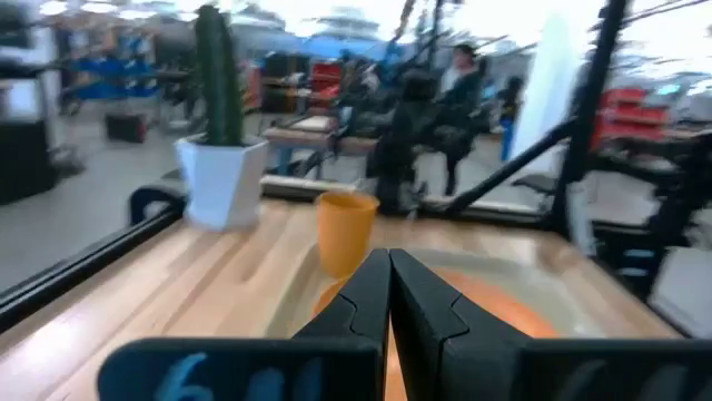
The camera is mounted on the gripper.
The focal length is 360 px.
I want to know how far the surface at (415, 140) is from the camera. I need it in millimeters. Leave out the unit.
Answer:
539
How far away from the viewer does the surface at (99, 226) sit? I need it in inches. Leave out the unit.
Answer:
100.3
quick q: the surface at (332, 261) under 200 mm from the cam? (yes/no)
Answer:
No
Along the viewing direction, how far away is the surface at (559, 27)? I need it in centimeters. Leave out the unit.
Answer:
401.3
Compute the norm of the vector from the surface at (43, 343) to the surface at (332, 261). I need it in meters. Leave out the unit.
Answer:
0.290
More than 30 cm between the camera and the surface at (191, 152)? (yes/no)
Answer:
Yes
